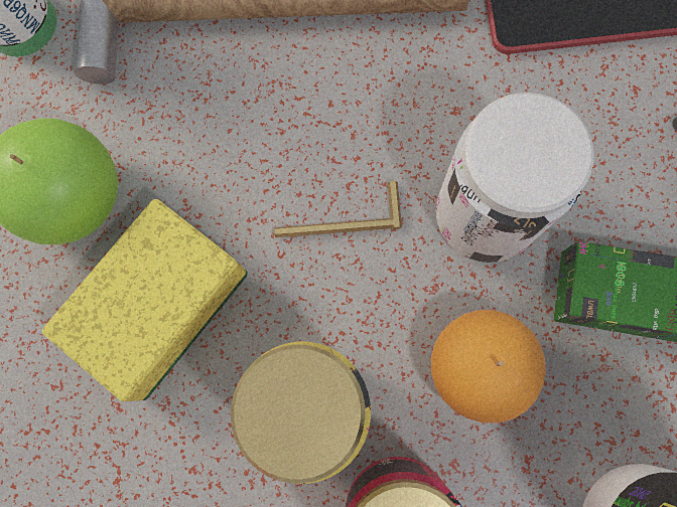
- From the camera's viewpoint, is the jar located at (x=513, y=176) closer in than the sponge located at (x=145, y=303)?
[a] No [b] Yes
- b
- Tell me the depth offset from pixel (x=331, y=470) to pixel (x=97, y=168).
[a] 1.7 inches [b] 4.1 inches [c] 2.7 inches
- b
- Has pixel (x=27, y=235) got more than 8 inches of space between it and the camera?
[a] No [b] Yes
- b
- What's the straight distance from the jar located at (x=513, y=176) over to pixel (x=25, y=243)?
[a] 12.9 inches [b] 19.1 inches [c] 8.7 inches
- a
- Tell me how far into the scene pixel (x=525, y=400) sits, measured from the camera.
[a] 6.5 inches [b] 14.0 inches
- b
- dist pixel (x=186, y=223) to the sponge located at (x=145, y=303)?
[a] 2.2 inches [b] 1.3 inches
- a
